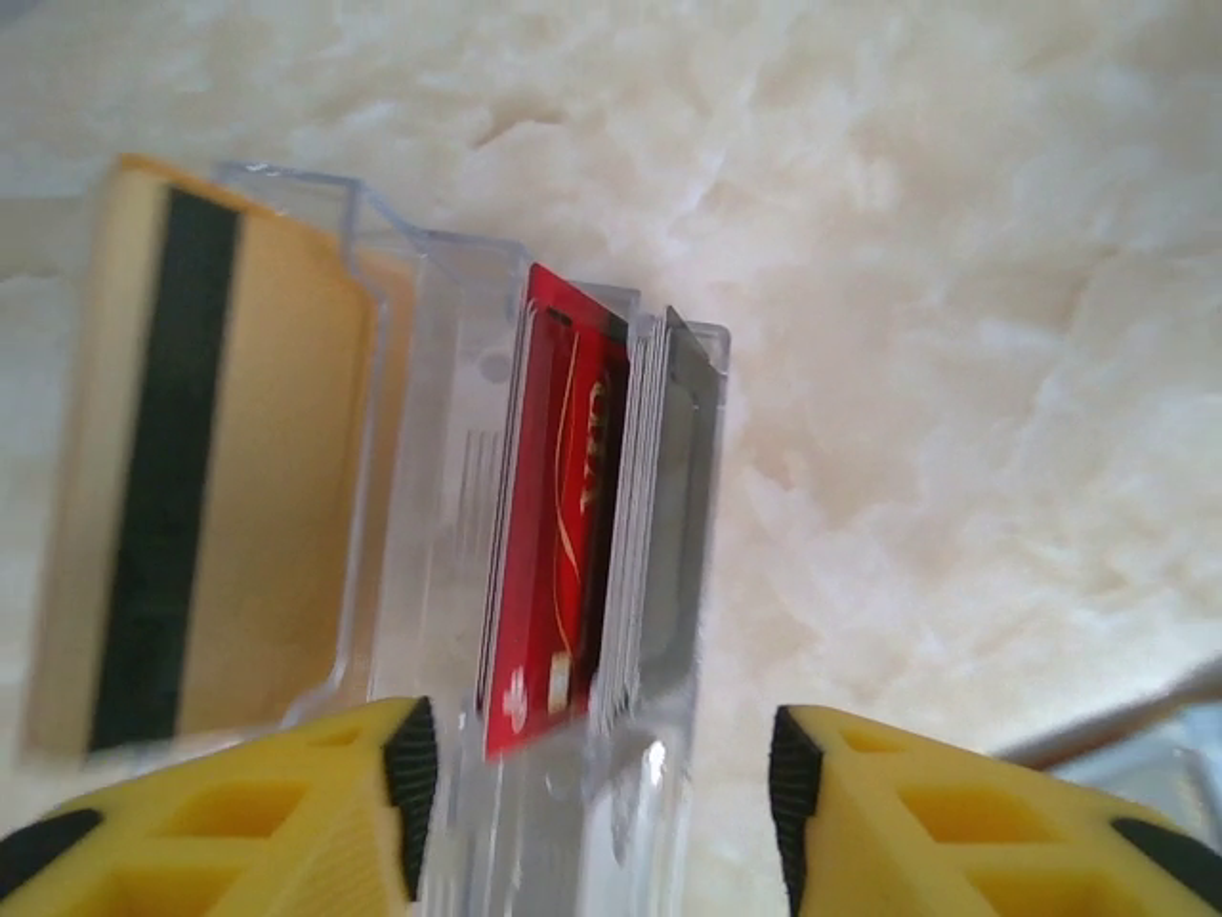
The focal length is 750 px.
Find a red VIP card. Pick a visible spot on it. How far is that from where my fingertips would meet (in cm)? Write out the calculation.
Where the fingertips would meet: pixel (604, 739), depth ≈ 9.4 cm
Red VIP card: pixel (545, 616), depth ≈ 15.3 cm
Ahead = object depth - fingertip depth = 15.3 - 9.4 = 5.9 cm
Right of the fingertips ≈ -1.2 cm
Down from the fingertips ≈ -0.3 cm
Straight-line distance = √(ahead² + right² + down²) = √(5.9² + (-1.2)² + (-0.3)²) = 6.0 cm
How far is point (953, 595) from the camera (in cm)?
21.5
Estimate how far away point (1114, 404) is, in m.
0.220
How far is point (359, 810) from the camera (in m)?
0.069
